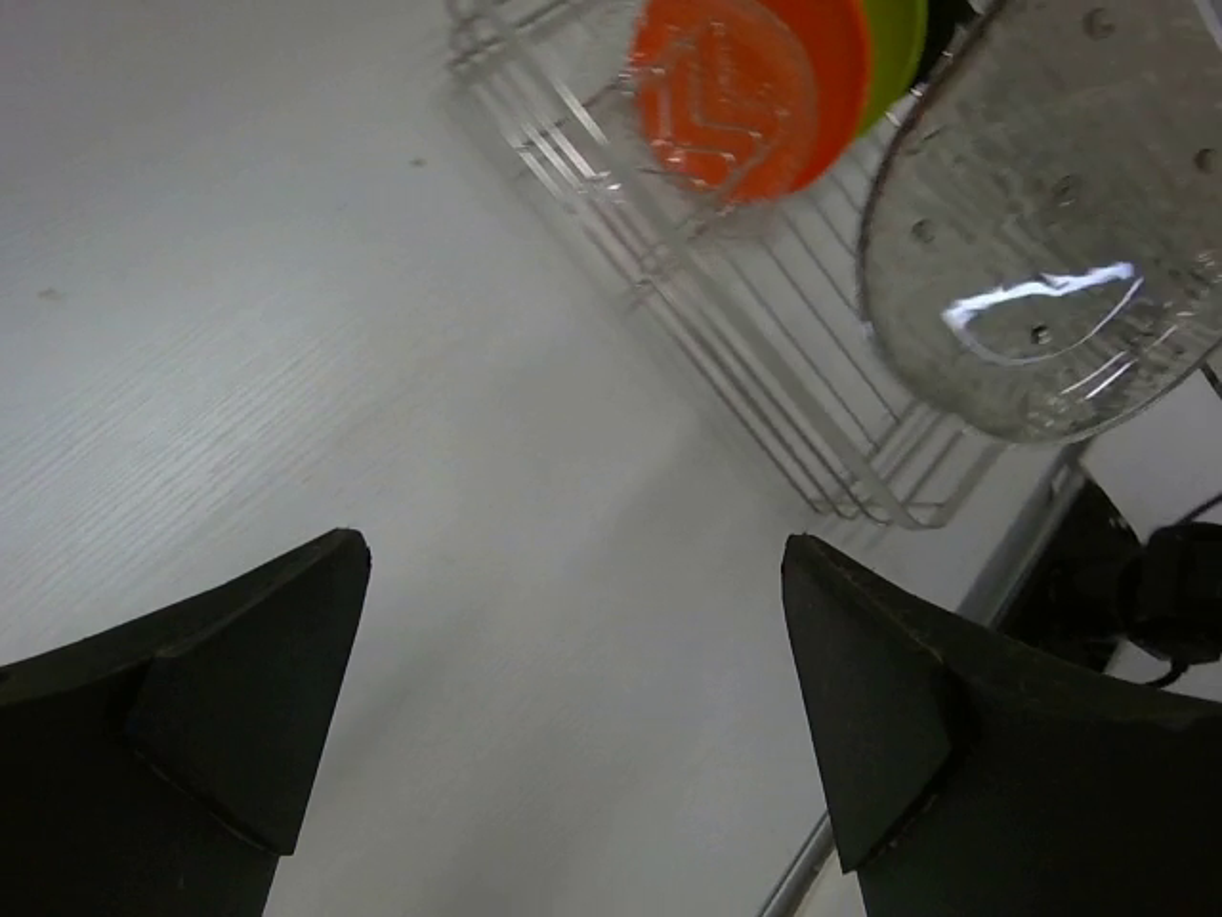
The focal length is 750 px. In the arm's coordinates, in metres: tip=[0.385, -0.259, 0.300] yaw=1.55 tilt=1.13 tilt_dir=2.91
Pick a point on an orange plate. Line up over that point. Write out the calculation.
Orange plate: at (722, 71)
Going straight down, the gripper lands at: (382, 593)
Offset right in the image ≈ 0.171 m
Offset up in the image ≈ 0.313 m
Image right, in the arm's axes = (cos(yaw), sin(yaw)) = (cos(1.55), sin(1.55)) = (0.021, 1.000)
Image up, in the arm's axes = (-sin(yaw), cos(yaw)) = (-1.000, 0.021)
Move = offset right * image right + offset up * image up = 0.171 * (0.021, 1.000) + 0.313 * (-1.000, 0.021) = (-0.309, 0.178) m
New position = tip + move = (0.385, -0.259) + (-0.309, 0.178) = (0.076, -0.081) m
Length of the move = sqrt((-0.309)^2 + 0.178^2) = 0.357 m
Lined up to begin with (within 0.02 m)? 0.357 >= 0.02, so no
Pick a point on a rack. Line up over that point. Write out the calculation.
Rack: at (749, 287)
Going straight down, the gripper lands at: (382, 593)
Offset right in the image ≈ 0.235 m
Offset up in the image ≈ 0.215 m
Image right, in the arm's axes = (cos(yaw), sin(yaw)) = (cos(1.55), sin(1.55)) = (0.021, 1.000)
Image up, in the arm's axes = (-sin(yaw), cos(yaw)) = (-1.000, 0.021)
Move = offset right * image right + offset up * image up = 0.235 * (0.021, 1.000) + 0.215 * (-1.000, 0.021) = (-0.210, 0.240) m
New position = tip + move = (0.385, -0.259) + (-0.210, 0.240) = (0.175, -0.019) m
Length of the move = sqrt((-0.210)^2 + 0.240^2) = 0.319 m
Lined up to begin with (within 0.02 m)? 0.319 >= 0.02, so no
